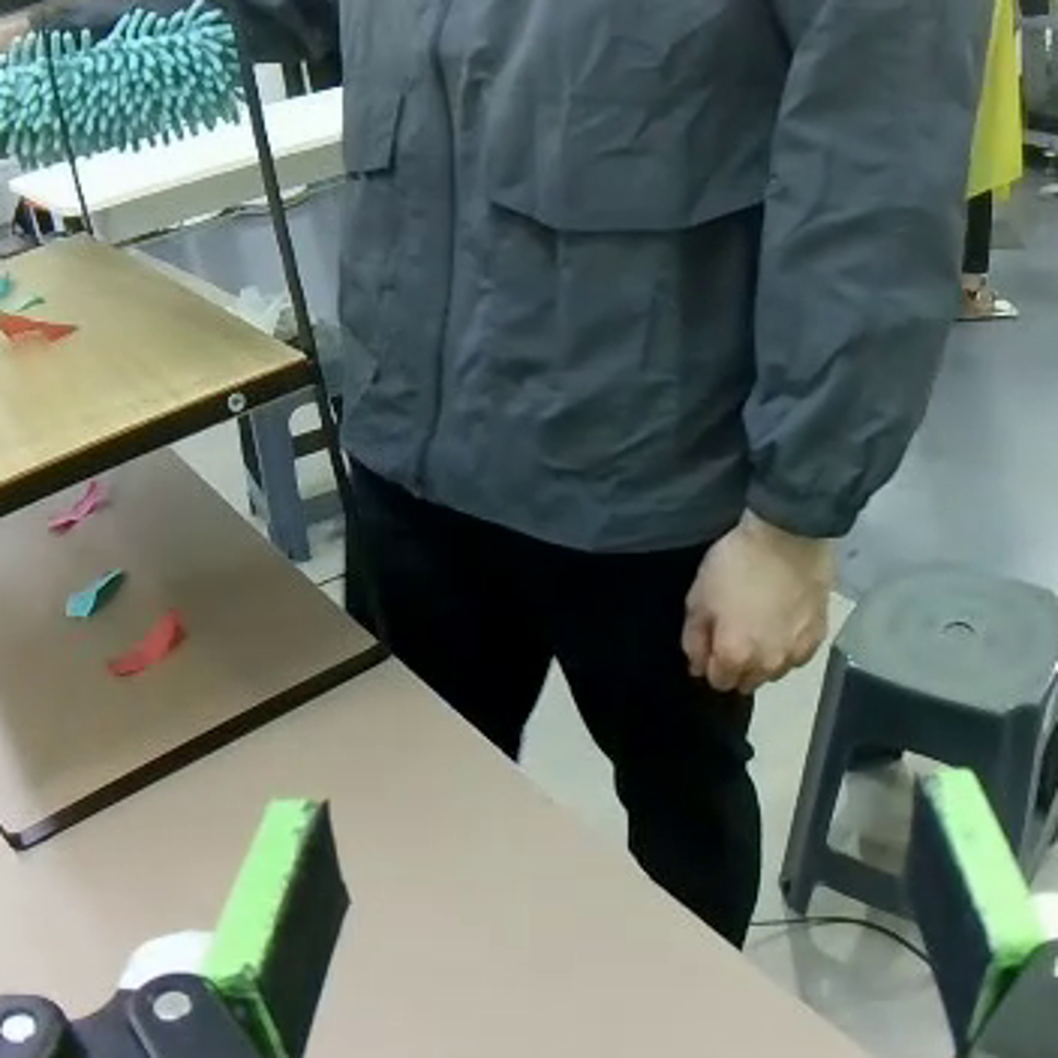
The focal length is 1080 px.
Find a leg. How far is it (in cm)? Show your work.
Location: (674, 734)
Edges: (612, 758), (749, 714)
Span in pixels = √((749 - 612)² + (758 - 714)²) = 144 px
Physical span ≈ 11.6 cm
Depth = focal length · physical span / span in pixels = 1080 · 11.6 / 144 = 87.0 cm
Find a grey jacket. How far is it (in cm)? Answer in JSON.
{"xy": [653, 4], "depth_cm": 49.4}
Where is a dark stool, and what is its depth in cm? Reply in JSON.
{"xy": [954, 665], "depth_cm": 113.1}
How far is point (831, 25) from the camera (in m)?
0.447
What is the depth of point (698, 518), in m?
0.645
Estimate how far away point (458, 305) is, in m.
0.639
